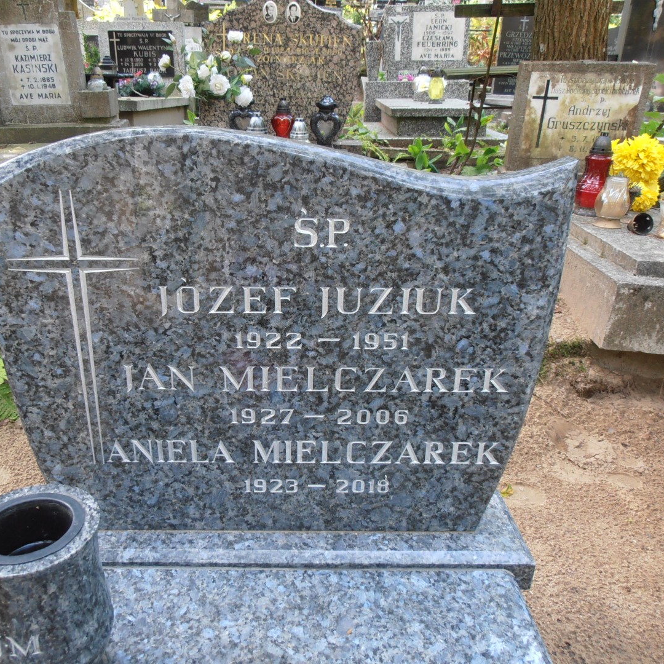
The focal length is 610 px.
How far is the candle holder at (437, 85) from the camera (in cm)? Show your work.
Opposite edges: (438, 69), (435, 101)
Real size ~ 25.5 cm
Size in pixels = sqrt((438 - 435)**2 + (101 - 69)**2) = 32 px
Depth = focal length * real size / size in pixels = 610 * 25.5 / 32 = 486.1 cm
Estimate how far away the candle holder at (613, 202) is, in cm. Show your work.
Opposite edges: (614, 176), (610, 228)
Real size ~ 17.8 cm
Size in pixels = sqrt((614 - 610)**2 + (228 - 176)**2) = 52 px
Depth = focal length * real size / size in pixels = 610 * 17.8 / 52 = 208.8 cm
